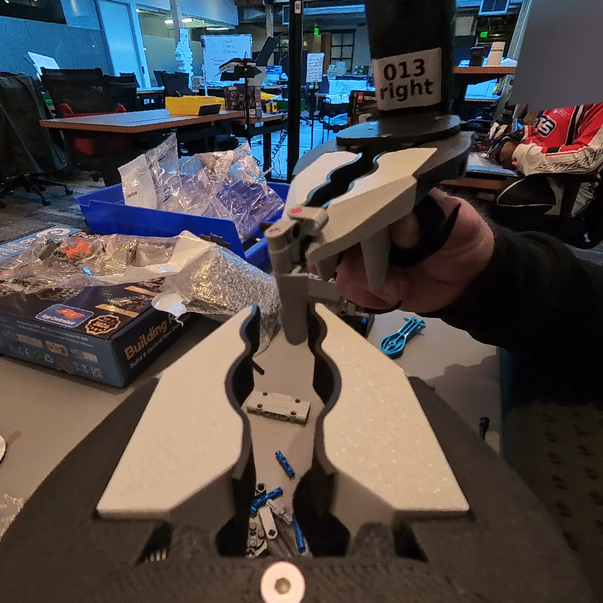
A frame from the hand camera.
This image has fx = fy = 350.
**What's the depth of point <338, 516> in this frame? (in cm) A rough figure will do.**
The camera is 7 cm from point <338, 516>.

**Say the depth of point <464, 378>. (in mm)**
Somewhere near 365 mm.

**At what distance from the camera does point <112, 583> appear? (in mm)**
I'd estimate 44 mm.

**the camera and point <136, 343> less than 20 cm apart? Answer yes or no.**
No

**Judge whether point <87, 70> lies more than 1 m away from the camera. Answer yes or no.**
Yes

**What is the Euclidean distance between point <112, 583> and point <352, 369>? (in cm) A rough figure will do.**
Close to 7 cm.

